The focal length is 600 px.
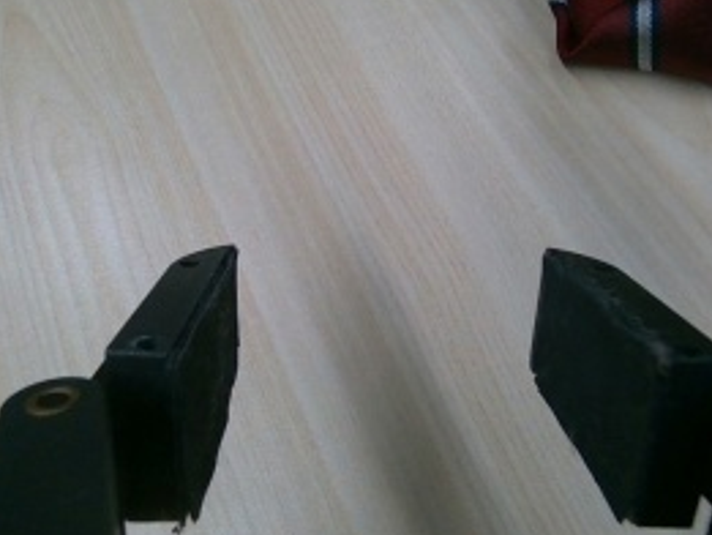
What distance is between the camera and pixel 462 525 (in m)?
0.15

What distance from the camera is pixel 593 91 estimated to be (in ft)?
0.57

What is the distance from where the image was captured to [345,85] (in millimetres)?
177

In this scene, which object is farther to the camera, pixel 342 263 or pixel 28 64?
pixel 28 64

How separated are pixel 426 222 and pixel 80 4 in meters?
0.14

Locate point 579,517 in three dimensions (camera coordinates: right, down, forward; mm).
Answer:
(54, 60, 147)

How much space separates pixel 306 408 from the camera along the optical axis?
0.511 ft

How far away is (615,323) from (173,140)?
0.457 ft

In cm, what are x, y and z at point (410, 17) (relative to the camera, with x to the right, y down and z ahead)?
(1.7, -7.7, 18.1)

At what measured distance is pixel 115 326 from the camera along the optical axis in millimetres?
163

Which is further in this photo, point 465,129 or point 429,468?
point 465,129

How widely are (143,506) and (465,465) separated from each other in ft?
0.32

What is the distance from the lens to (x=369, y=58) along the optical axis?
17.8 centimetres

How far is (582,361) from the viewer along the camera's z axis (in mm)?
88

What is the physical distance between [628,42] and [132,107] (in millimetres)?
145

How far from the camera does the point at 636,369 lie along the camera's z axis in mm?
75

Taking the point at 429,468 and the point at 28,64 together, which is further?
the point at 28,64

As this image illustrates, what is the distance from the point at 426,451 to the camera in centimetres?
15.2

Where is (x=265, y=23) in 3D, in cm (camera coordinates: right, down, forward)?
(-2.9, -7.7, 18.4)

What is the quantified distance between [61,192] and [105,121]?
0.03 meters

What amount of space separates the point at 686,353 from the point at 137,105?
163 mm
